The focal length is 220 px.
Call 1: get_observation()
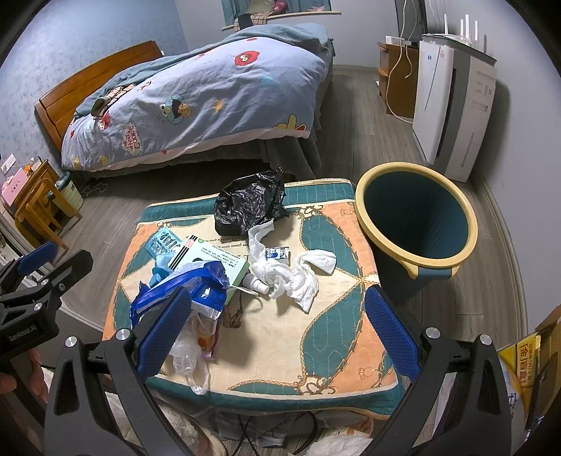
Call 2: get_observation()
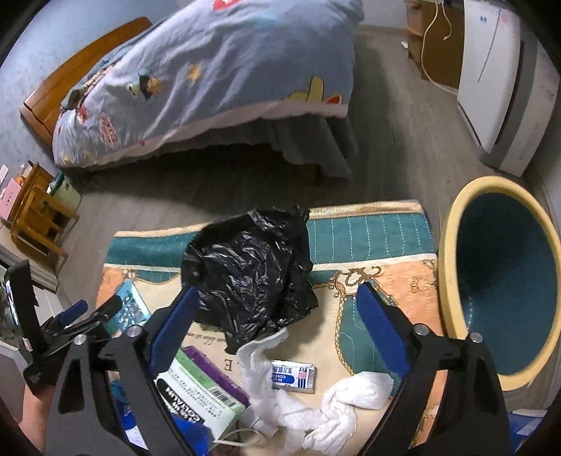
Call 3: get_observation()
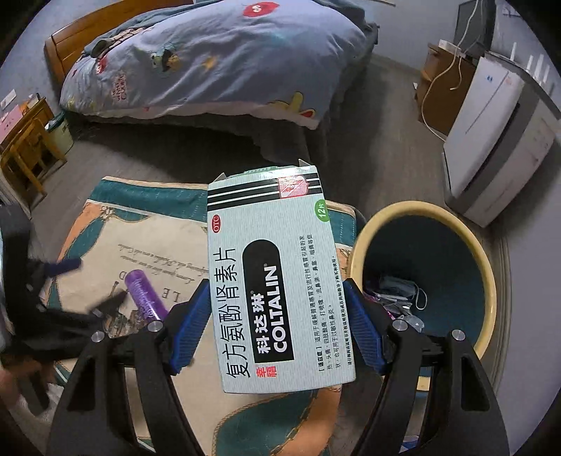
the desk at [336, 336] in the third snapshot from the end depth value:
25 centimeters
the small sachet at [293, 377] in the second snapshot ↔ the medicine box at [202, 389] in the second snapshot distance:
8 centimeters
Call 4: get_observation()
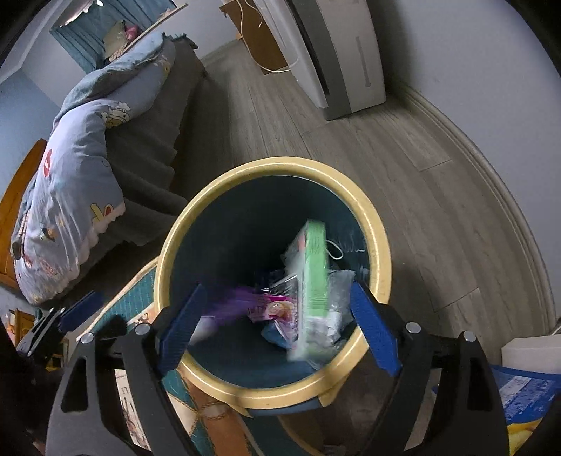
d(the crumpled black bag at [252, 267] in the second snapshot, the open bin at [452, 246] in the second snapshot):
19 centimeters
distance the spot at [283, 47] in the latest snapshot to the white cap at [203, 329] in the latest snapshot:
83 centimeters
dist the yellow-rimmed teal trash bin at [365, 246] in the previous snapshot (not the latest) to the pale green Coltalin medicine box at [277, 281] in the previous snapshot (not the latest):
16 centimeters
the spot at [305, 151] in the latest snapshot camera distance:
59 centimeters
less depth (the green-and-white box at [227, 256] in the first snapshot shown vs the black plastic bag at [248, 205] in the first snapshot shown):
The green-and-white box
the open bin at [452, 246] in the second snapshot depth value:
15 centimeters
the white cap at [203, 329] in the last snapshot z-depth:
24 centimeters
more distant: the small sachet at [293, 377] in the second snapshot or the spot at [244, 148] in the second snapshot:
The spot at [244, 148] in the second snapshot
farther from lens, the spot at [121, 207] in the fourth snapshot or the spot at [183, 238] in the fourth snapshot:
The spot at [121, 207] in the fourth snapshot
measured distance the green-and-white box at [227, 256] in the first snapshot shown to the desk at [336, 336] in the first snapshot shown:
19 centimeters
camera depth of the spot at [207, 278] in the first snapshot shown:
23 centimeters
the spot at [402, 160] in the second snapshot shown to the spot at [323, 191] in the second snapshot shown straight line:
26 centimeters
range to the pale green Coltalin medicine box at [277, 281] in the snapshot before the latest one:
10 centimeters
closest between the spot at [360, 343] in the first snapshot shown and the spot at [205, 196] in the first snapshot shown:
The spot at [360, 343] in the first snapshot shown
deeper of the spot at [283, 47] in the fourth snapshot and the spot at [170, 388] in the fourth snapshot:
The spot at [283, 47] in the fourth snapshot
